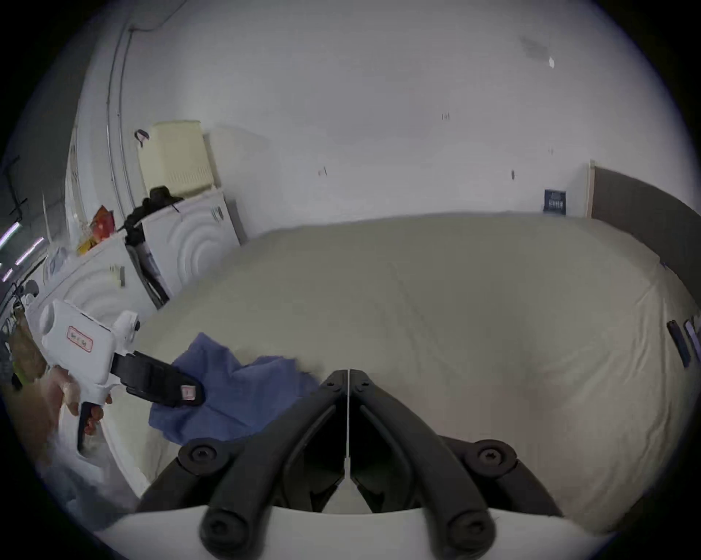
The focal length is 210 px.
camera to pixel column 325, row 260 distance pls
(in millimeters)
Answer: It's roughly 553 mm from the lens.
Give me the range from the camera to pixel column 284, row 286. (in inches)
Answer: Roughly 18.5 in.
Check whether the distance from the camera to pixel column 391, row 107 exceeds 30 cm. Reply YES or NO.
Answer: YES
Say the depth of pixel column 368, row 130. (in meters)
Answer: Estimated at 0.818 m.
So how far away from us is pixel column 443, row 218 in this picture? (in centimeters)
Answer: Pixel column 443, row 218 sits about 73.2 cm away.
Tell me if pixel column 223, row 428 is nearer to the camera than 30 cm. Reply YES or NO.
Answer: YES
